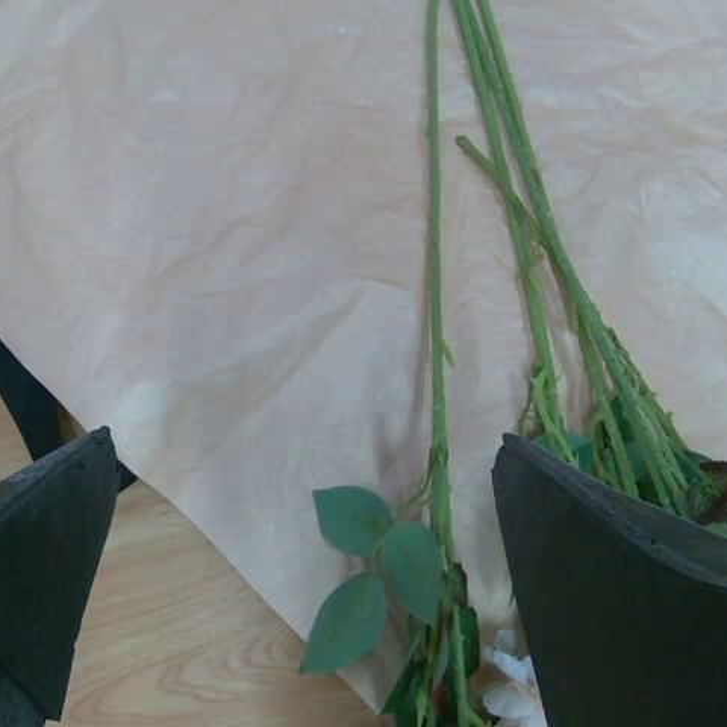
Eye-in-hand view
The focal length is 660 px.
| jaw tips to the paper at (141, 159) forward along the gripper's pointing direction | 8.3 inches. |
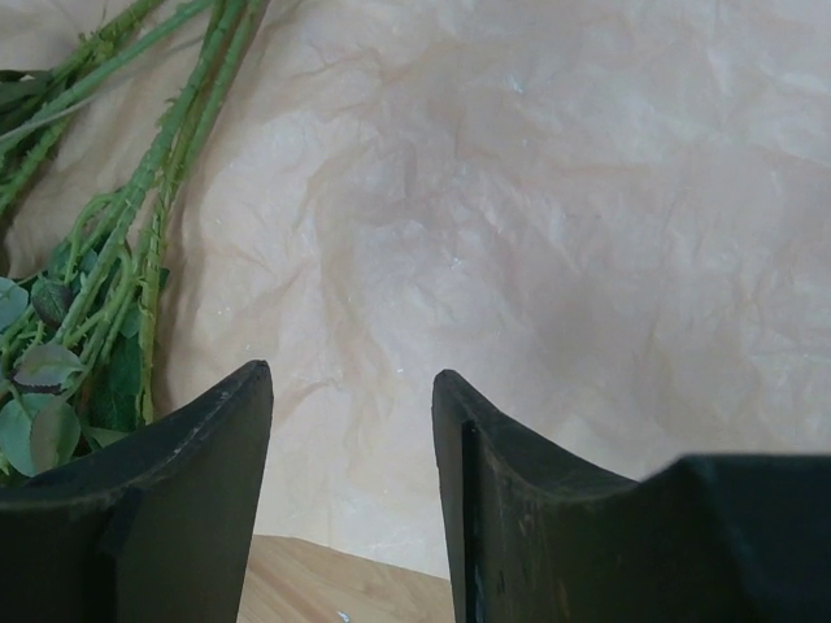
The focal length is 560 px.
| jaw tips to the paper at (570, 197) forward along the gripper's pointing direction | 3.3 inches. |
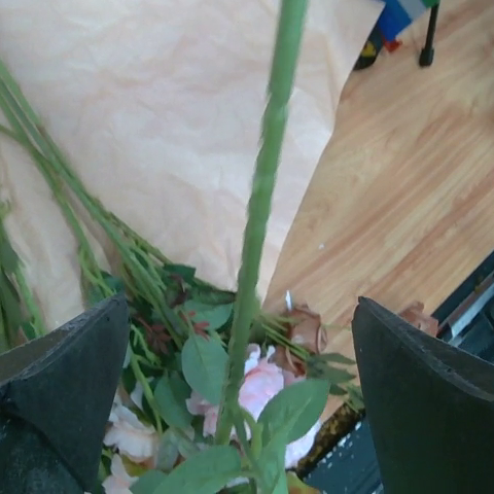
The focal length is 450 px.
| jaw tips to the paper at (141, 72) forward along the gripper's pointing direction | 11.8 inches. |
